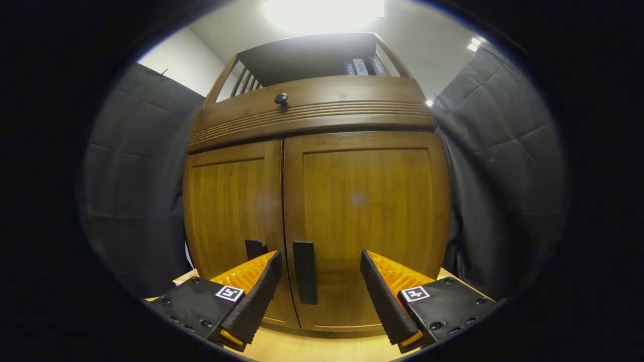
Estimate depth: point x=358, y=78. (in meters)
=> Somewhere near 0.255 meters.
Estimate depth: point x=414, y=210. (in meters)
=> Somewhere near 0.217 meters.
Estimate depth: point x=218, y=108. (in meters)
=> Somewhere near 0.287 meters.
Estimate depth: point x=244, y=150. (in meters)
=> Somewhere near 0.264 meters.
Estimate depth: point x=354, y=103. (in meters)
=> Somewhere near 0.246 meters.
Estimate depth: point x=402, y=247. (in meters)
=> Somewhere near 0.217 meters.
